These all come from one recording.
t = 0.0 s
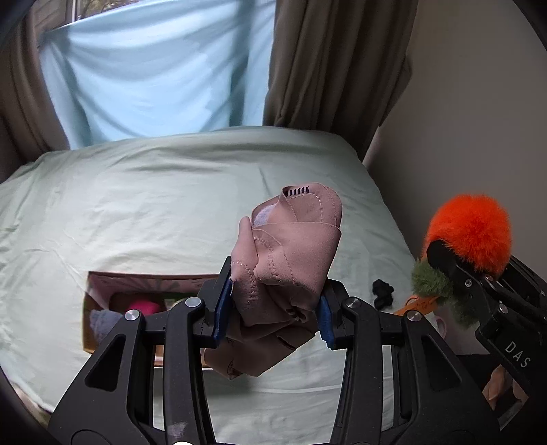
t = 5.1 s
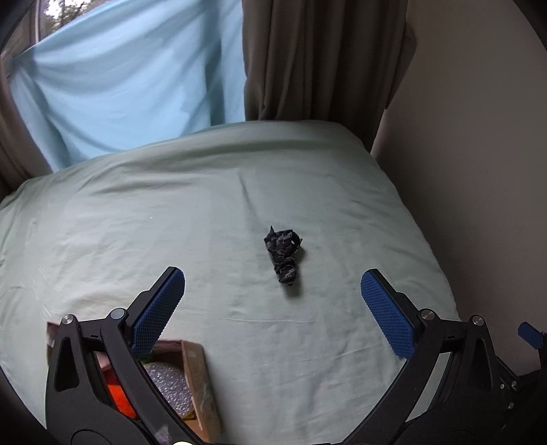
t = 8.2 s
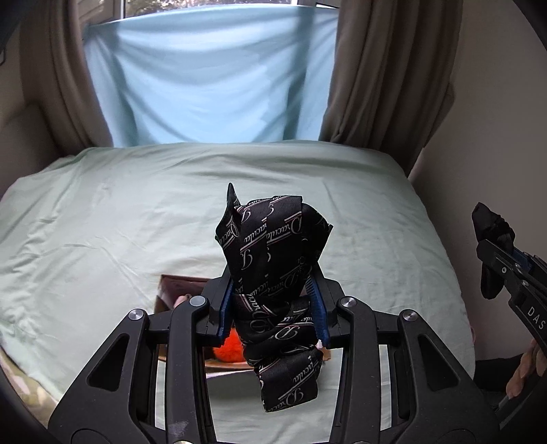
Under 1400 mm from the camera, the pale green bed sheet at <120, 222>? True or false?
True.
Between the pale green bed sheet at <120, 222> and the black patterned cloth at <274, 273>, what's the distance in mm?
677 mm.
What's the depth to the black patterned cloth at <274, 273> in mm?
88 mm.
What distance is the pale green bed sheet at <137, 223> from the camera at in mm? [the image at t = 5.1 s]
436 mm.
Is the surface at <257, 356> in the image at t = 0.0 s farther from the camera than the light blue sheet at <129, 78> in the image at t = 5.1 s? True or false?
False.
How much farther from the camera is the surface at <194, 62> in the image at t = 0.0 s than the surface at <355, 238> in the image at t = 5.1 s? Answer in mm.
235 mm.
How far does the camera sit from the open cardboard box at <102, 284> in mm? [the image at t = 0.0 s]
320 mm.
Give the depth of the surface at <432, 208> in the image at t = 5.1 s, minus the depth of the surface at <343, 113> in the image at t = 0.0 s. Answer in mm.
-293 mm.
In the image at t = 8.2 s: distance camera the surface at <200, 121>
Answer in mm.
894 mm.
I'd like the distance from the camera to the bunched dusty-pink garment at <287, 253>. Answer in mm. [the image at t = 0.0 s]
85 mm.
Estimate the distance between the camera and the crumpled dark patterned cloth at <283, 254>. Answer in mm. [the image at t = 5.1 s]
373 mm.
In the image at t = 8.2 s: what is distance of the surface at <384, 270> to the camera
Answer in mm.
501 mm.
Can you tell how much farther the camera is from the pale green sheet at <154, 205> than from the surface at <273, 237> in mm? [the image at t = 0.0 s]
444 mm.
